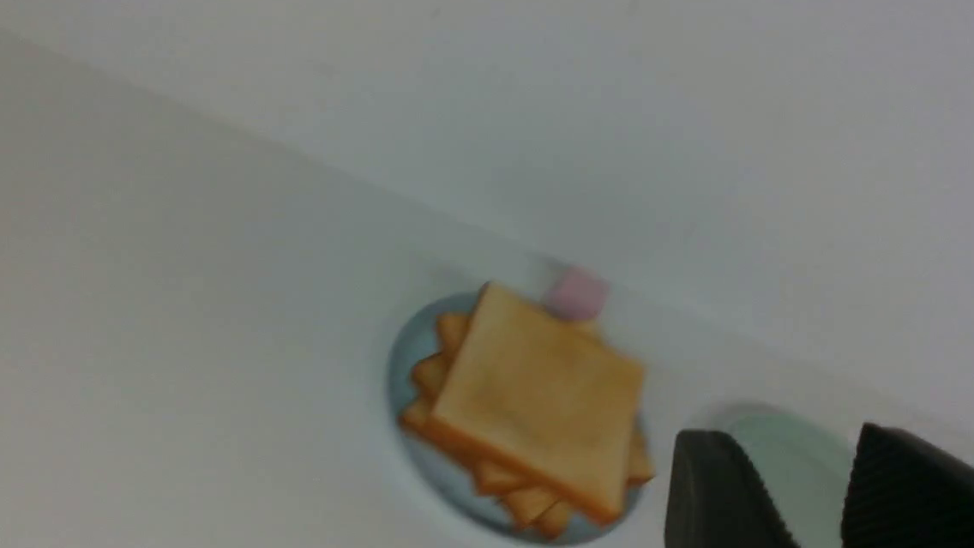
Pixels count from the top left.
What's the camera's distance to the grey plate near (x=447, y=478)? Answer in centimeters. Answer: Looks like 49 cm.
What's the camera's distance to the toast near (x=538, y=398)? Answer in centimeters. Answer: Looks like 51 cm.
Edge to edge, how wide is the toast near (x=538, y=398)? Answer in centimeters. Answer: Probably around 13 cm.
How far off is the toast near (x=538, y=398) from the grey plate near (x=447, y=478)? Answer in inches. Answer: roughly 3 in
